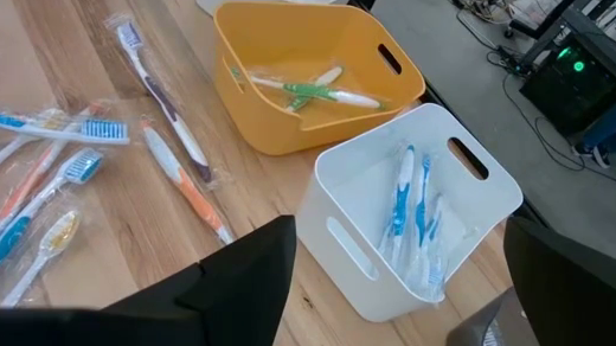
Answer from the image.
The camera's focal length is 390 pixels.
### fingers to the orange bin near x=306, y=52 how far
16 in, roughly.

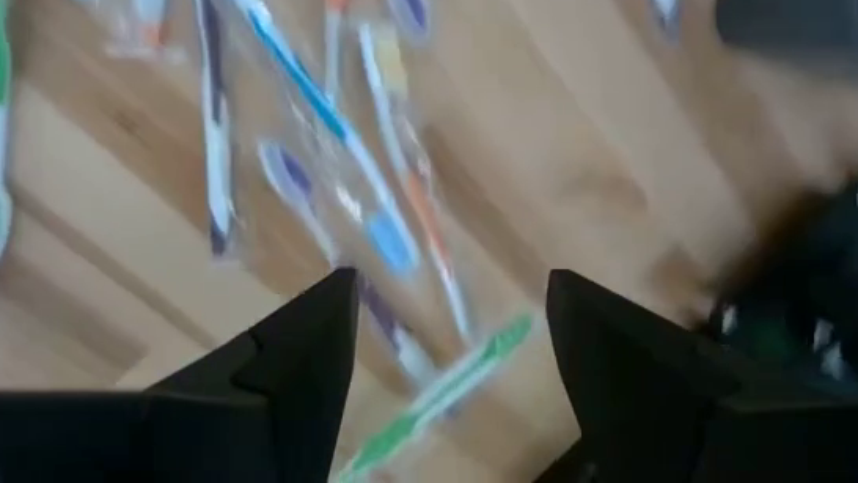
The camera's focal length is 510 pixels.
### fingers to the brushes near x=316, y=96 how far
6 in, roughly.

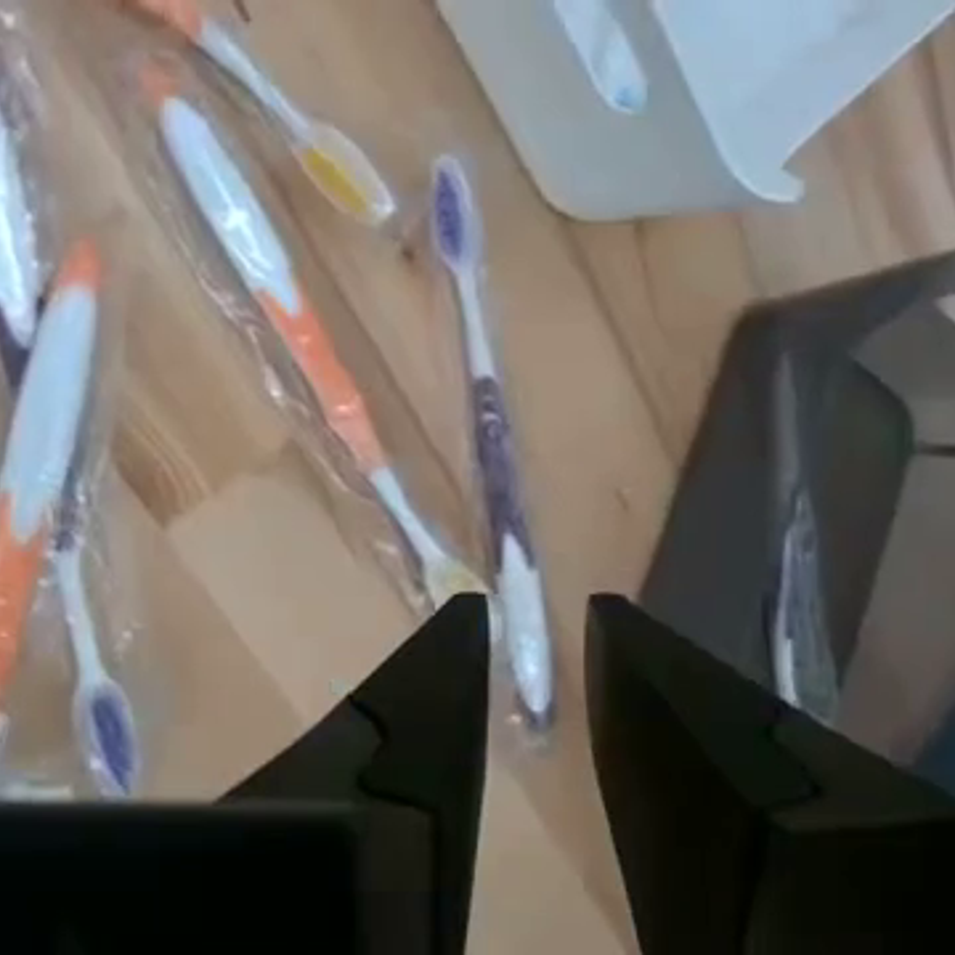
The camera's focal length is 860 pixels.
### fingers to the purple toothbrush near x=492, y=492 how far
6 in, roughly.

